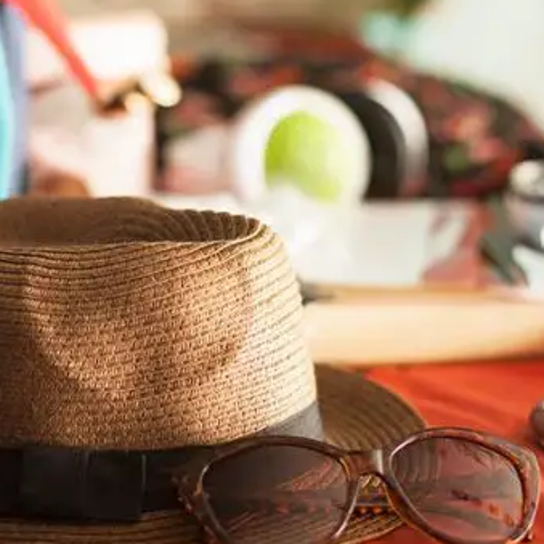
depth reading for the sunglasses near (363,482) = 89.2 centimeters.
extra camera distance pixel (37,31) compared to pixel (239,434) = 51.6 centimeters.
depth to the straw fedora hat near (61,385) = 86.8 centimeters.
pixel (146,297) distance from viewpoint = 87.1 centimeters.
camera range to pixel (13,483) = 87.2 centimeters.
